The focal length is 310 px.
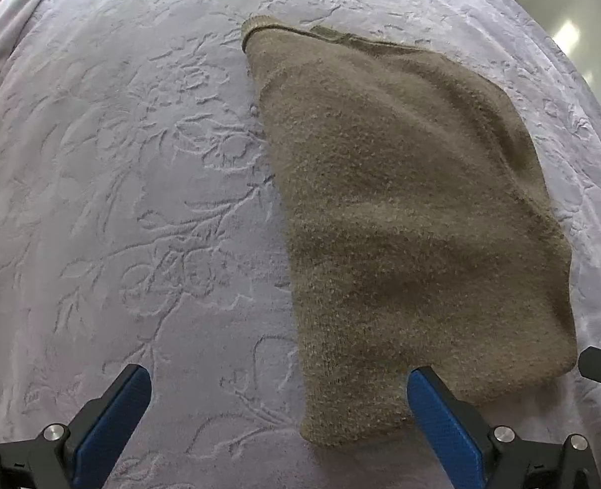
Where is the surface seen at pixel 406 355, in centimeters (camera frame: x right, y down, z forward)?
(5.2, 5.1, 13.4)

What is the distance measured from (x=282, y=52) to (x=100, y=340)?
0.222 m

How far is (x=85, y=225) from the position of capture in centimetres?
17.5

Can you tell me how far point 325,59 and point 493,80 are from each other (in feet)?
0.710

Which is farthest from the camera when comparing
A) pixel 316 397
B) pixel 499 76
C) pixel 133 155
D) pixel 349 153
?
pixel 499 76

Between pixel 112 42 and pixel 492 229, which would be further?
pixel 112 42

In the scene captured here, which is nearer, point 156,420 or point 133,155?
point 156,420

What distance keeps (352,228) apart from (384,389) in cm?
7.6

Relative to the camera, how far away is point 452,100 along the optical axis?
0.194 metres

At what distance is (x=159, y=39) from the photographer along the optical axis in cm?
23.5

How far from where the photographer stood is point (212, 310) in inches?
6.57

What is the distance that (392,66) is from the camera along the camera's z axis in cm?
21.0

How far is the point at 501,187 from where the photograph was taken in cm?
18.0

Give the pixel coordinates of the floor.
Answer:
[597, 36]

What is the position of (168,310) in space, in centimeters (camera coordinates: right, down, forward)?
(-7.6, 3.7, 16.3)

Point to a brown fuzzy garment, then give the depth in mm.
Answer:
(403, 226), 149 mm

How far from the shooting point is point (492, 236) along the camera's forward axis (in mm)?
166

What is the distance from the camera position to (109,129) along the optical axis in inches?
7.90

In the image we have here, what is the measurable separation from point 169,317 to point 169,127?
0.138 metres

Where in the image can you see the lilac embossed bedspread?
(116, 218)
